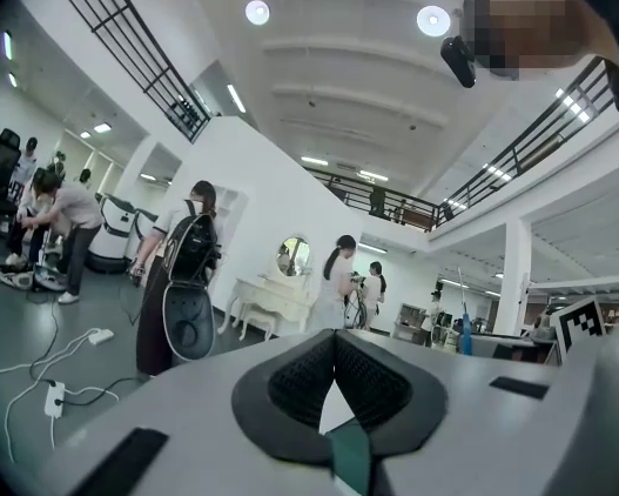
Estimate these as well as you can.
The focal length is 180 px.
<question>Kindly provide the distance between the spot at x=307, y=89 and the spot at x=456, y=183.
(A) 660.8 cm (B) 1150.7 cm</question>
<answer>(A)</answer>
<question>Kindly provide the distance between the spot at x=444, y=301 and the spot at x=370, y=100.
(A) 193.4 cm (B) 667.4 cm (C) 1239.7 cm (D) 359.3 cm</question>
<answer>(B)</answer>
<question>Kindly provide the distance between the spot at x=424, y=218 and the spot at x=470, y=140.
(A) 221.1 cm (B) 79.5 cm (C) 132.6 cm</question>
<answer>(A)</answer>
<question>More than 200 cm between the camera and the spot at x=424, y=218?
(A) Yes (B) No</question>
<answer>(A)</answer>
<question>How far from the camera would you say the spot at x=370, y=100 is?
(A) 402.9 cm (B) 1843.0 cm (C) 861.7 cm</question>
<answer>(A)</answer>
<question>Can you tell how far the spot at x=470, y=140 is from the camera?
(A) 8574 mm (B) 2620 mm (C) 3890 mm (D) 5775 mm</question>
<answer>(B)</answer>
